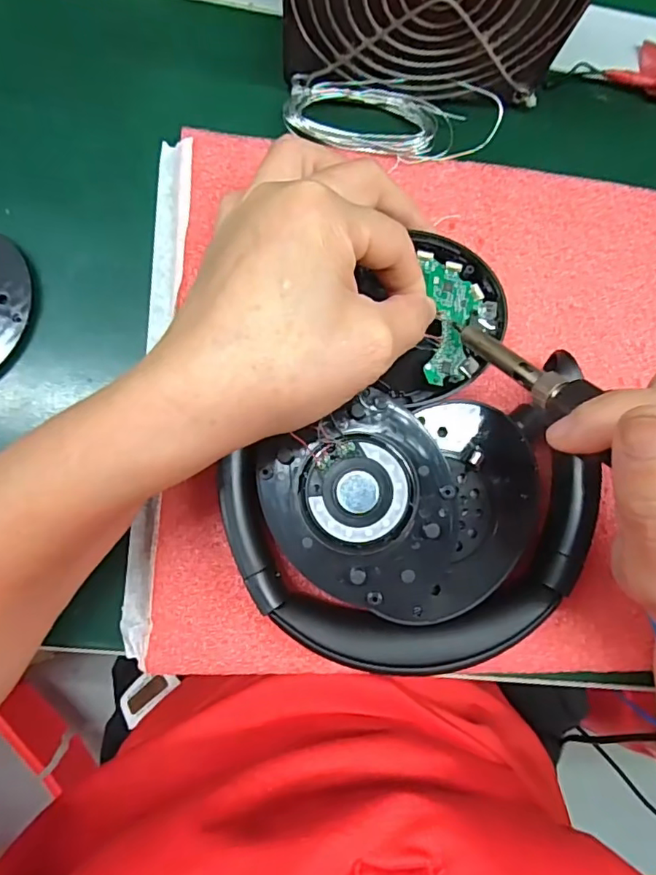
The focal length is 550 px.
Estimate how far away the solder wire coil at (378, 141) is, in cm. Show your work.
Edge pixels: (283, 119), (503, 122)
Physical size ~ 10.0 cm
Apparent size = sqrt((503 - 283)**2 + (122 - 119)**2) = 220 px
Distance = focal length * physical size / apparent size = 550 * 10.0 / 220 = 25.0 cm
